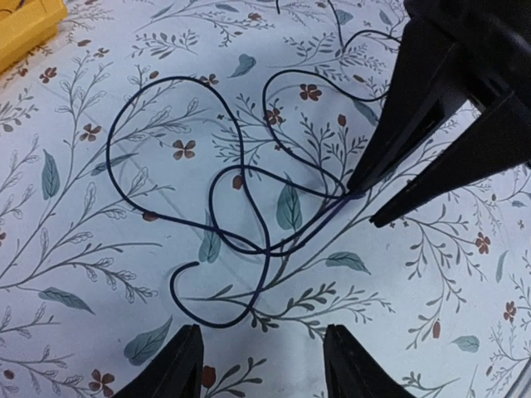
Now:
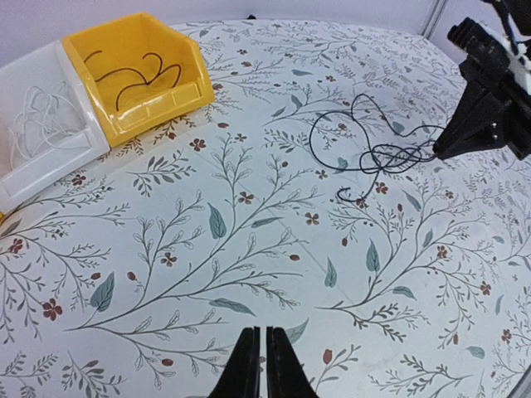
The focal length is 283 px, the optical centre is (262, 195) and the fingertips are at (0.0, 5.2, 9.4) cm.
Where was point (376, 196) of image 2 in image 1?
[300, 105]
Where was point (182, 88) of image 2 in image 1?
[24, 9]
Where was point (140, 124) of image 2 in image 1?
out of view
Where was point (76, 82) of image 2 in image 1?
out of view
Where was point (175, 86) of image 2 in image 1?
[18, 9]
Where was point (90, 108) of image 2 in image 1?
out of view
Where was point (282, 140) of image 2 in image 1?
[157, 44]
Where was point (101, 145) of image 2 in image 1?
out of view
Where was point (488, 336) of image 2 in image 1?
[485, 316]
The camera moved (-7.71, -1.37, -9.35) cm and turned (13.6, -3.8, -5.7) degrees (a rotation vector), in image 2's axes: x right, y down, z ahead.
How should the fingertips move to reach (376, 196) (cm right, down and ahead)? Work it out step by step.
Same point in image 1: (300, 105)
Lens distortion: too large to triangulate
Estimated depth: about 27.6 cm
Right of the camera: about 11.7 cm
Down from the camera: about 0.1 cm
From the fingertips = (right, down, depth) - fingertips = (11.7, 0.1, 27.6) - (0.0, 5.2, 9.4) = (11.7, -5.1, 18.2) cm
Between the fingers? no
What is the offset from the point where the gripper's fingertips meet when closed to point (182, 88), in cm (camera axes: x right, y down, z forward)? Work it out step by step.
Same point in image 1: (24, 9)
Lens distortion: too large to triangulate
Estimated depth: about 26.1 cm
Right of the camera: about -8.1 cm
Down from the camera: about -10.7 cm
From the fingertips = (right, down, depth) - fingertips = (-8.1, -10.7, 26.1) - (0.0, 5.2, 9.4) = (-8.1, -15.9, 16.7) cm
Between the fingers? no
